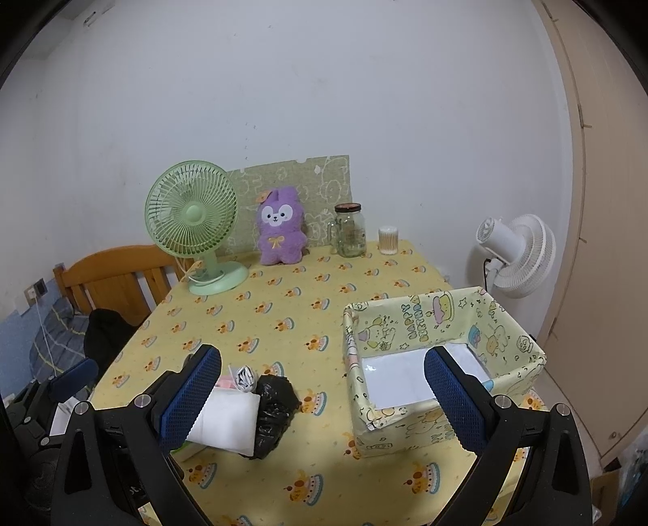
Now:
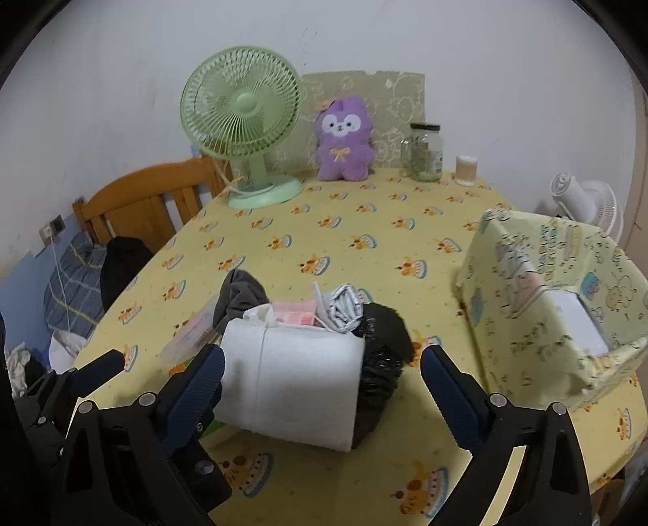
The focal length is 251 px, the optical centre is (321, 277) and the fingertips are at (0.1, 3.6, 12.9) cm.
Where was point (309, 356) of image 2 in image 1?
[227, 405]
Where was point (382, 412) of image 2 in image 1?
[279, 438]
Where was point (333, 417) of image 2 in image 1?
[239, 440]
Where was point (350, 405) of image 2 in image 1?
[250, 433]
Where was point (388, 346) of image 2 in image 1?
[278, 400]
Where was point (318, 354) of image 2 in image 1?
[231, 404]
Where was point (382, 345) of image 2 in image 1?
[275, 399]
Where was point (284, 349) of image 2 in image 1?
[215, 401]
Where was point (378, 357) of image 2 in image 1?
[273, 406]
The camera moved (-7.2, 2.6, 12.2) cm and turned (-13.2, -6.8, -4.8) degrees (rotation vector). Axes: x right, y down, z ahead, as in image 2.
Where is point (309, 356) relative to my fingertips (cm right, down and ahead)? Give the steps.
Match in image 1: (227, 405)
Lens distortion: too large to triangulate
Depth ~ 13.4 cm
Right of the camera ~ -0.7 cm
Down from the camera ~ 4.4 cm
From the fingertips = (right, down, depth) - fingertips = (-0.7, 4.4, 13.4) - (0.1, 3.6, 12.9) = (-0.8, 0.8, 0.5) cm
Between the fingers? yes
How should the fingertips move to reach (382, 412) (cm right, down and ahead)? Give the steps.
Match in image 1: (279, 438)
Lens distortion: too large to triangulate
Depth ~ 14.2 cm
Right of the camera ~ 3.9 cm
Down from the camera ~ 8.7 cm
From the fingertips = (right, down, depth) - fingertips = (3.9, 8.7, 14.2) - (0.1, 3.6, 12.9) = (3.8, 5.1, 1.3) cm
Between the fingers? no
